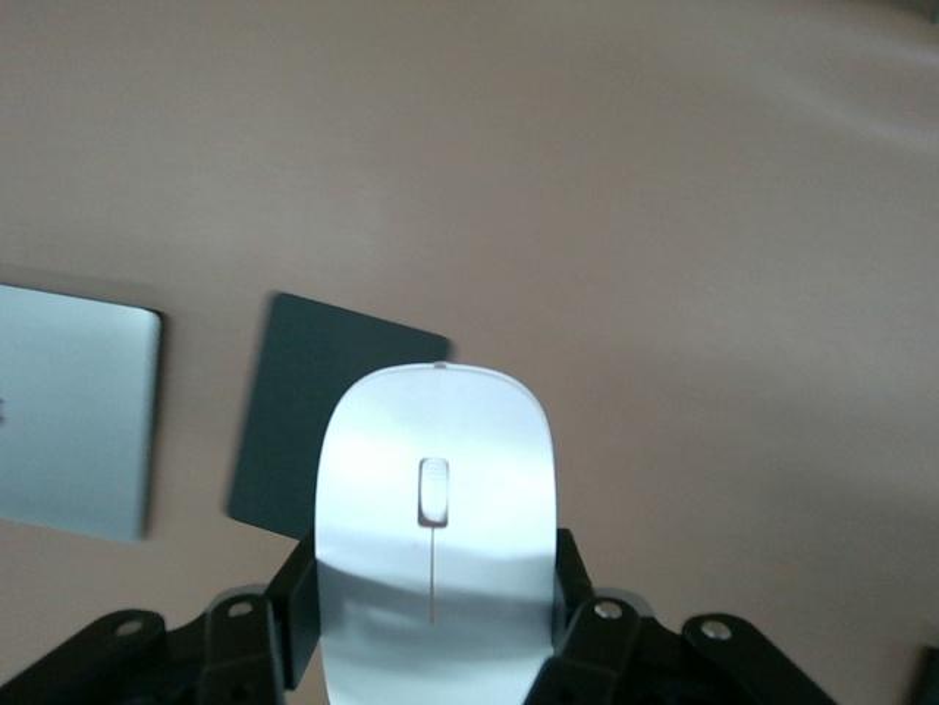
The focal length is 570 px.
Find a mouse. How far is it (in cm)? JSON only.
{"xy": [435, 513], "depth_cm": 12.8}
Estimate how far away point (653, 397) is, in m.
0.464
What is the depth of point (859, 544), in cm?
46.1
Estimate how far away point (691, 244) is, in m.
0.449
